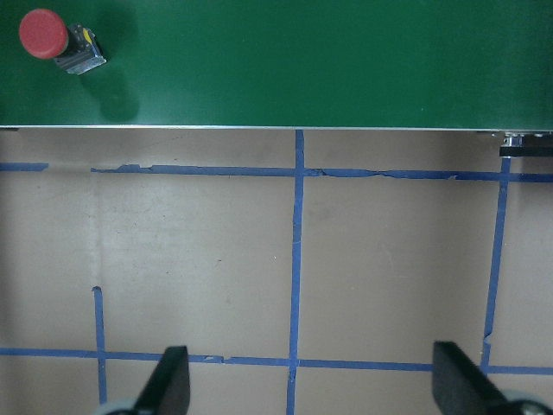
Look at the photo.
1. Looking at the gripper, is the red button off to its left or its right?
left
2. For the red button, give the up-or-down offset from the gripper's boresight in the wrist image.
18.7 centimetres up
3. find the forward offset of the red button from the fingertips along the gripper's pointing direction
20.0 centimetres
